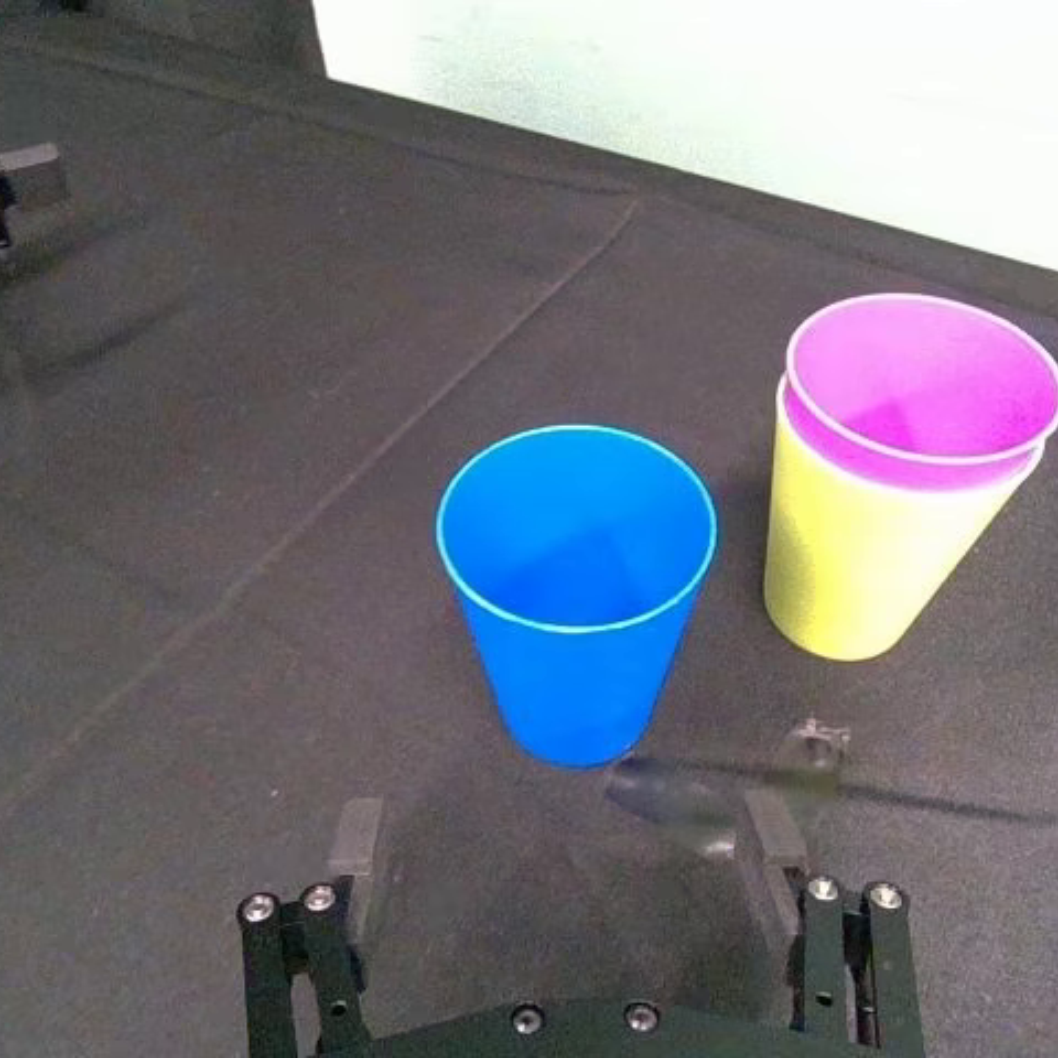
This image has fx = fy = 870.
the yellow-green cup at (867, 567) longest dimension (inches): 3.9
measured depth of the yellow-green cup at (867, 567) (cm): 22.4
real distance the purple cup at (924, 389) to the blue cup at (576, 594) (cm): 11.4
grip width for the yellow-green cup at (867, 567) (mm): 63
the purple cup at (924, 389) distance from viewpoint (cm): 24.1
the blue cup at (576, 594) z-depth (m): 0.261
